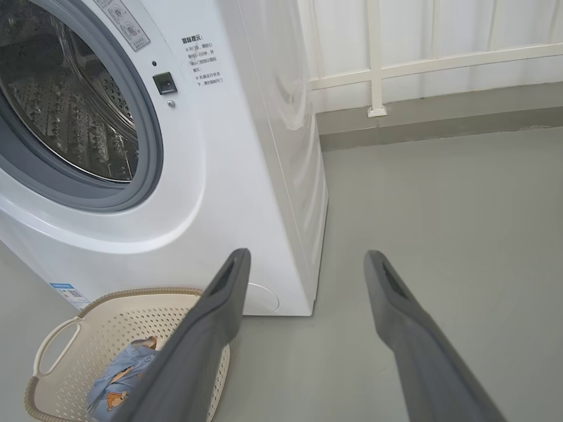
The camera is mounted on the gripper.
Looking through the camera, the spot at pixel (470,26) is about 86.8 centimetres away.
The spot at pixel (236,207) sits 40.2 centimetres from the camera.
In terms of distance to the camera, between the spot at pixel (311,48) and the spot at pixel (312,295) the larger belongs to the spot at pixel (311,48).
